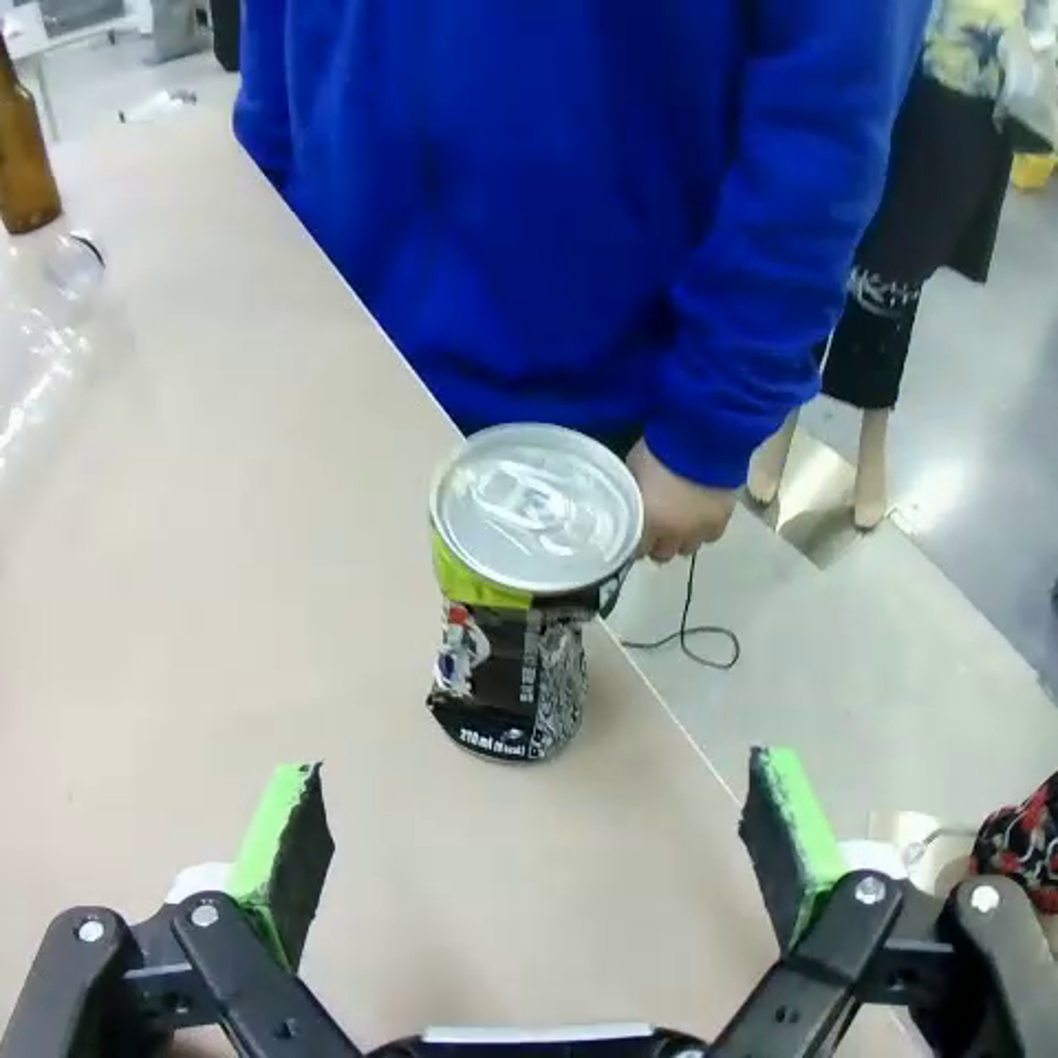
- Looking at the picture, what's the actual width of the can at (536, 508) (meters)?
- Looks like 0.042 m.
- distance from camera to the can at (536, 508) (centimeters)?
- The depth is 19.1 cm.
